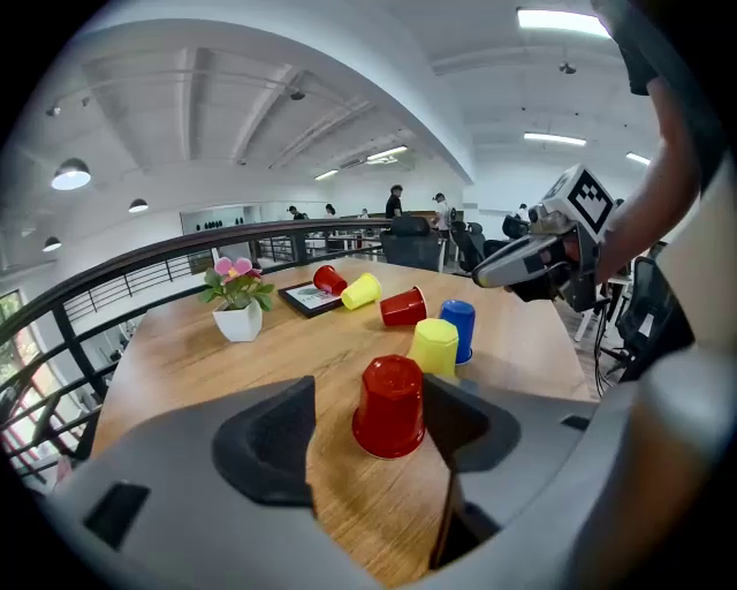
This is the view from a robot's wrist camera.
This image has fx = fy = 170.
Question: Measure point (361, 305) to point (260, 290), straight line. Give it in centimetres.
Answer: about 22 cm

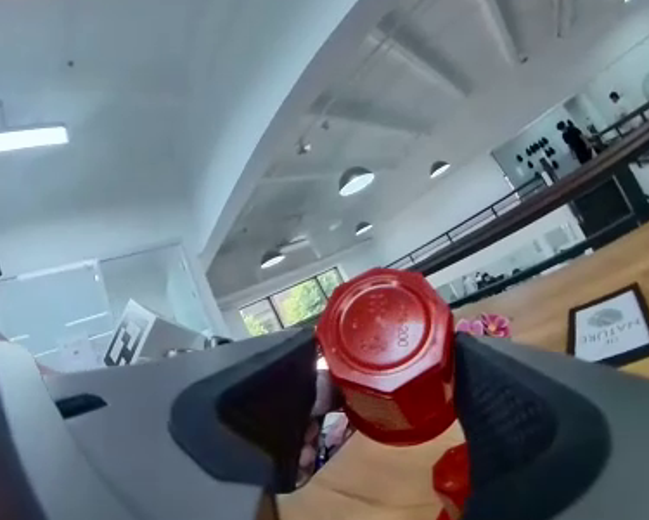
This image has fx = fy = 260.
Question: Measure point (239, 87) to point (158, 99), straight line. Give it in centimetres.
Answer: about 123 cm

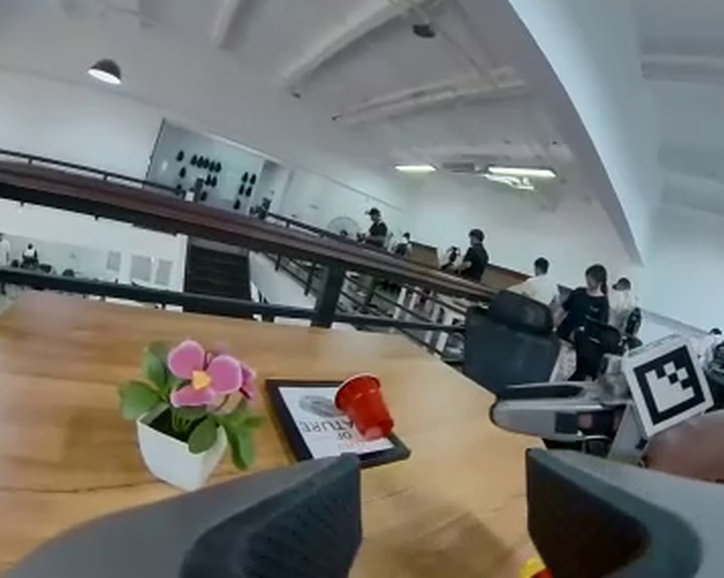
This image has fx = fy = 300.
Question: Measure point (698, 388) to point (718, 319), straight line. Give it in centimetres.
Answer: about 446 cm

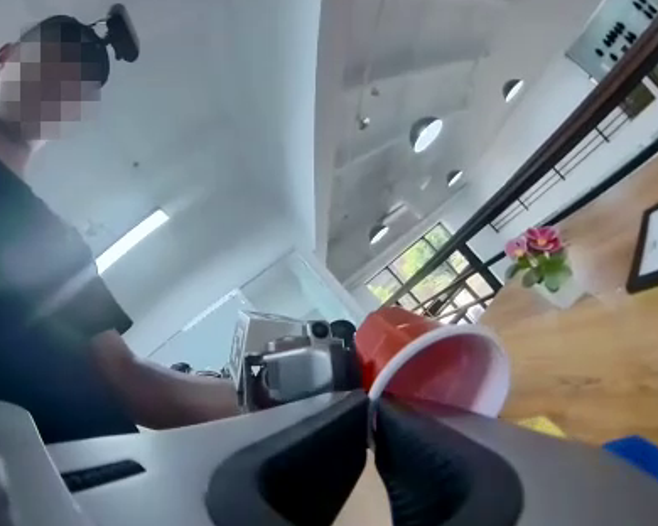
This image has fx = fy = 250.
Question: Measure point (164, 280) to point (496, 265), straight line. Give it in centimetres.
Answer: about 355 cm

